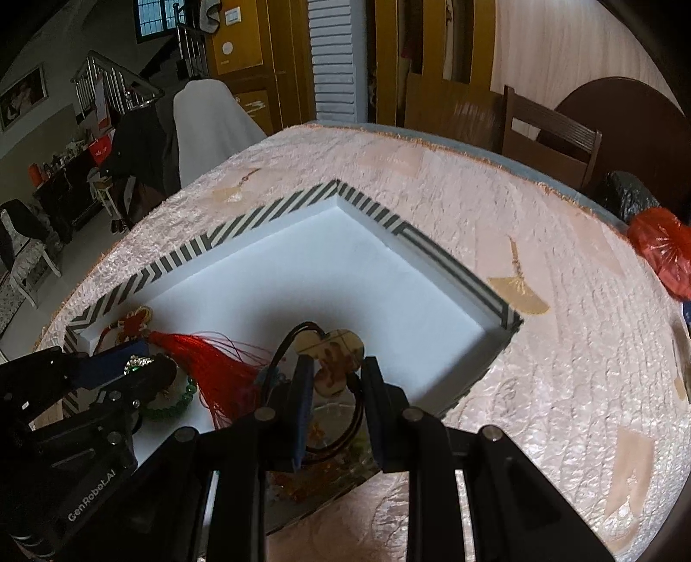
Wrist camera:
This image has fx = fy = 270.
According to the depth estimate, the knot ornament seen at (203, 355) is 7.1in from the camera.
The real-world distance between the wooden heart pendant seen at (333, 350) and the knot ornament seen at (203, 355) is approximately 4.5in.
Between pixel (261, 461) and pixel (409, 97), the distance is 42.3in.
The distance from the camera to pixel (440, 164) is 14.9in.
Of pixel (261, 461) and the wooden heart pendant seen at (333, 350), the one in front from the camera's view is pixel (261, 461).
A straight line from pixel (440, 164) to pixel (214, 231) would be 14.3in long.
